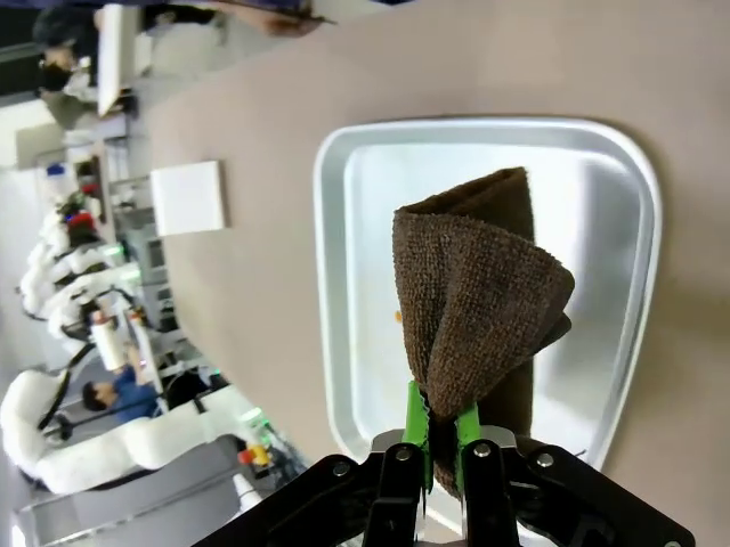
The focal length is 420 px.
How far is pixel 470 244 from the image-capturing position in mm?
110

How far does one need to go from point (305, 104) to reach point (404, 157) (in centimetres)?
15.1

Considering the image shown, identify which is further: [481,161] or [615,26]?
[481,161]

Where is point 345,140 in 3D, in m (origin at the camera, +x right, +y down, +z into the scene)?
(-0.012, -0.126, 0.346)

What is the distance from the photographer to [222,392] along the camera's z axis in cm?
100.3

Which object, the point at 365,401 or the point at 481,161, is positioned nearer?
the point at 481,161

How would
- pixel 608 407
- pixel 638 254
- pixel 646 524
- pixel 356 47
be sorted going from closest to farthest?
1. pixel 646 524
2. pixel 638 254
3. pixel 608 407
4. pixel 356 47

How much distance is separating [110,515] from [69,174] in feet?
13.972

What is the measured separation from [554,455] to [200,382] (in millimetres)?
2734

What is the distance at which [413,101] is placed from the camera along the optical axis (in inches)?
11.91

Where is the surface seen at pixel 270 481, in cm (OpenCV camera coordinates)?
(-27.2, 60.4, 117.4)

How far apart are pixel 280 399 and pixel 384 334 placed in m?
0.316

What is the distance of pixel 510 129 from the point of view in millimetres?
234

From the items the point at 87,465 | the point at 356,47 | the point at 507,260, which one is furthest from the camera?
the point at 87,465

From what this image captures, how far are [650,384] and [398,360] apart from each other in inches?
9.06

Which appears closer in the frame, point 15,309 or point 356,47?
point 356,47

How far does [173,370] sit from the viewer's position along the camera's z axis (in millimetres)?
2340

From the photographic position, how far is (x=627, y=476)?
0.229 meters

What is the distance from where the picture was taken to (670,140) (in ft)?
0.553

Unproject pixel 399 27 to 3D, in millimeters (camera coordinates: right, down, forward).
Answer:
(33, -208, 290)

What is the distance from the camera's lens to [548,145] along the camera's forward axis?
0.230 meters

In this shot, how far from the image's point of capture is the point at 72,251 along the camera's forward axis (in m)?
2.059

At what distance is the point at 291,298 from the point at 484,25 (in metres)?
0.384
